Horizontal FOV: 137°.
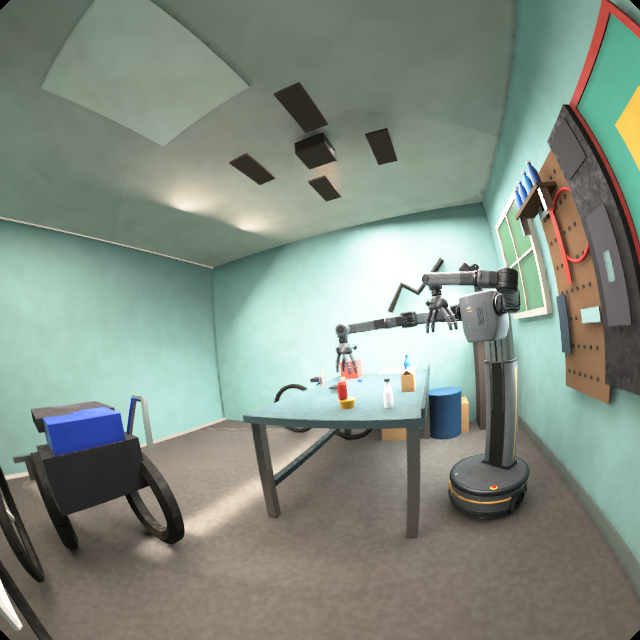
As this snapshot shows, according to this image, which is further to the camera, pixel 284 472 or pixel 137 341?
pixel 137 341

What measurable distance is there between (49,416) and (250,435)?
3.089 m

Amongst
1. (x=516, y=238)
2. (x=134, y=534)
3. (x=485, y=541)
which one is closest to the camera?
(x=485, y=541)

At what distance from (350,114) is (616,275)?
2.011 meters

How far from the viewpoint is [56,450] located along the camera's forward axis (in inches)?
29.16

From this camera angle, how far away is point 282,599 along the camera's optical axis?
2.627 feet

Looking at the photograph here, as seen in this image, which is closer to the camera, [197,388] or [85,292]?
[85,292]

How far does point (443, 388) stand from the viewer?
9.985 feet

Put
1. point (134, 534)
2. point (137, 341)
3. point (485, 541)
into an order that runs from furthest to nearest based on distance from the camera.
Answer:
point (137, 341) > point (134, 534) > point (485, 541)

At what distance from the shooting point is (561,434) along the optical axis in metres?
1.382

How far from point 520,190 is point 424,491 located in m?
2.431

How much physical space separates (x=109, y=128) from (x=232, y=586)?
3.081m

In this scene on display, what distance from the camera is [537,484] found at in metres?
1.276

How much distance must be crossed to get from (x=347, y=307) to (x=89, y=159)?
11.806 feet

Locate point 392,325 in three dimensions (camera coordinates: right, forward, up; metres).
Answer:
(0.452, 1.634, -0.034)

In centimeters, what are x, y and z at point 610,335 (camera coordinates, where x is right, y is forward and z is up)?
(140.0, 74.4, -7.5)

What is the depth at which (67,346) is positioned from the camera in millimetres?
2319

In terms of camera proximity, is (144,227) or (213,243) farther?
(213,243)

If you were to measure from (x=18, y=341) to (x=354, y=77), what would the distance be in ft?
13.716

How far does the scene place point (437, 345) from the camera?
329.0 cm

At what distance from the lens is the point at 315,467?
2.487m

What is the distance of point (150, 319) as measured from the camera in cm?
364.5

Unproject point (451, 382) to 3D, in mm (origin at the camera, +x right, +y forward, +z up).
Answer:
(1732, 3184, -823)
